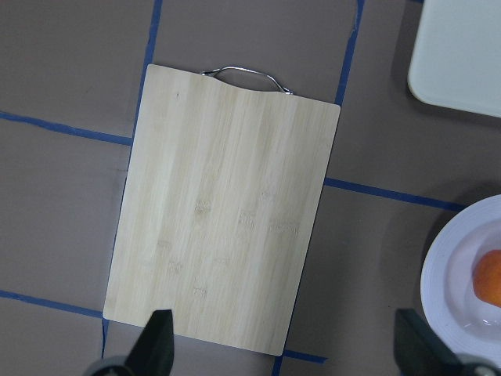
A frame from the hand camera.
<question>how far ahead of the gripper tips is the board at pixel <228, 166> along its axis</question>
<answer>Roughly 300 mm.</answer>
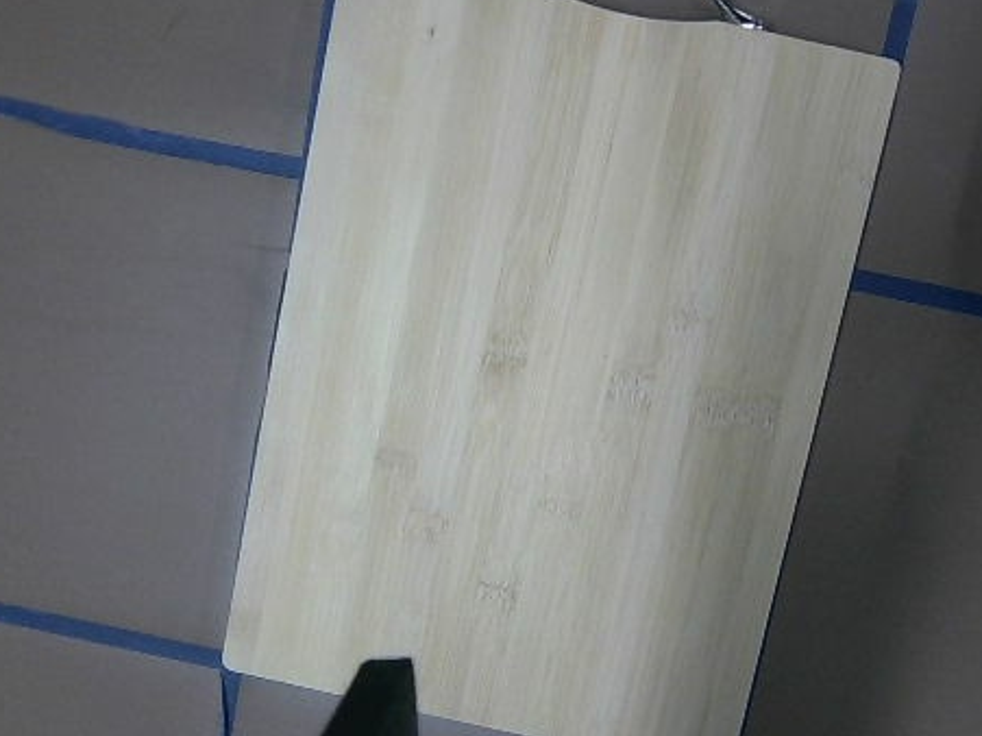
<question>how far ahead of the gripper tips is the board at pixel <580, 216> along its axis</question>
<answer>Roughly 288 mm.</answer>
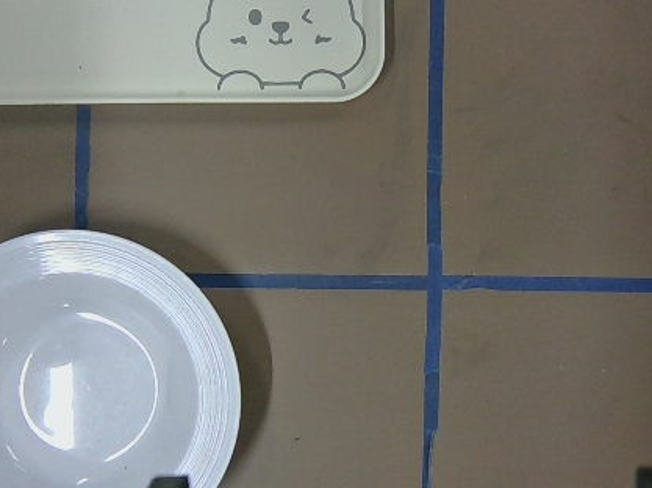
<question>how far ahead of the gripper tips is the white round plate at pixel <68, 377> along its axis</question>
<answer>Roughly 330 mm.</answer>
